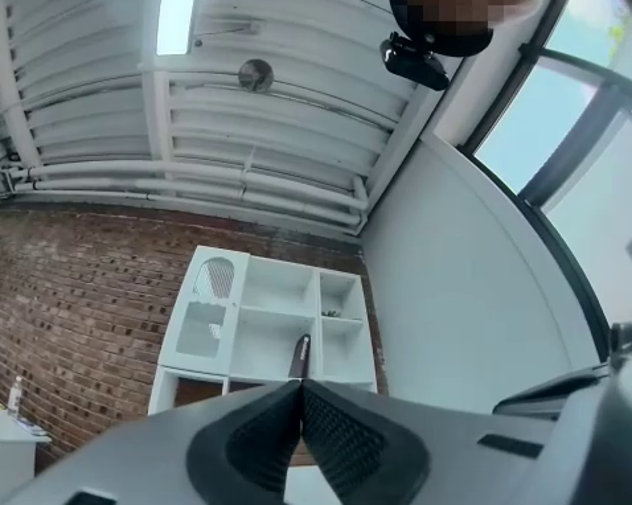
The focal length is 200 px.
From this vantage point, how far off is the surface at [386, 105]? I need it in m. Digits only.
1.4
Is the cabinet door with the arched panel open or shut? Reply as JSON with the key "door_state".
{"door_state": "shut"}
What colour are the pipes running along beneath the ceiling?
The pipes are white.
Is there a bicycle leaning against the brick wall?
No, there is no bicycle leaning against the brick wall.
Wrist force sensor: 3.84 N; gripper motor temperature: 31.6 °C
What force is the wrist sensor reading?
The wrist force sensor reads 3.84 N.
